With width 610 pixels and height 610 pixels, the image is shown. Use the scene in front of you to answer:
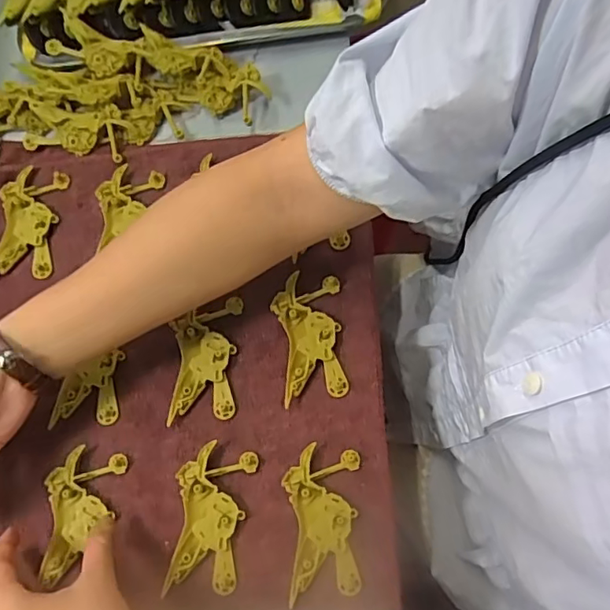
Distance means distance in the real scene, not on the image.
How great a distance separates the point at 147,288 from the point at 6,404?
12.1 centimetres

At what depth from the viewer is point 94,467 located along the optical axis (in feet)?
1.254

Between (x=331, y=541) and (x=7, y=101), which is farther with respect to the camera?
(x=7, y=101)

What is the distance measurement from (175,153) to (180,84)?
0.248 ft

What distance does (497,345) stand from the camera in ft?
0.910

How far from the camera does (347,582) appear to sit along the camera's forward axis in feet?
1.125

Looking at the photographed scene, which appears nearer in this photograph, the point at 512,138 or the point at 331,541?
the point at 512,138

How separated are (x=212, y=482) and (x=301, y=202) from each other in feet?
0.665

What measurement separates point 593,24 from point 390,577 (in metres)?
0.322

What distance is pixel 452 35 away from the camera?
25.5 cm

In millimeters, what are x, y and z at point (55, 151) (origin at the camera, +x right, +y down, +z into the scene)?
(-225, -135, 496)

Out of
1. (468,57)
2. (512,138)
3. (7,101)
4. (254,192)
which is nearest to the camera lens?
(468,57)

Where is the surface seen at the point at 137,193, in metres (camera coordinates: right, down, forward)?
(-0.145, -0.093, 0.471)

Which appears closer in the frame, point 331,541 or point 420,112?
point 420,112

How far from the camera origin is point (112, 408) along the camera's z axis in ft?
1.315

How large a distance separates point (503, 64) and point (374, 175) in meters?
0.077

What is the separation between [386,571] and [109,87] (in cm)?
45.8

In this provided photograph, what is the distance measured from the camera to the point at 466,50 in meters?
0.247

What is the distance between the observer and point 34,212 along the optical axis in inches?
18.32

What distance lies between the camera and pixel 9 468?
0.375m

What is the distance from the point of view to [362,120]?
11.16 inches

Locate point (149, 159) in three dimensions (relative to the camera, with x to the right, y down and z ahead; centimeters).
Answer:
(-14.0, -12.7, 49.2)

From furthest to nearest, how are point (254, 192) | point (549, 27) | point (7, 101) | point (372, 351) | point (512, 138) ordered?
point (7, 101)
point (372, 351)
point (254, 192)
point (512, 138)
point (549, 27)
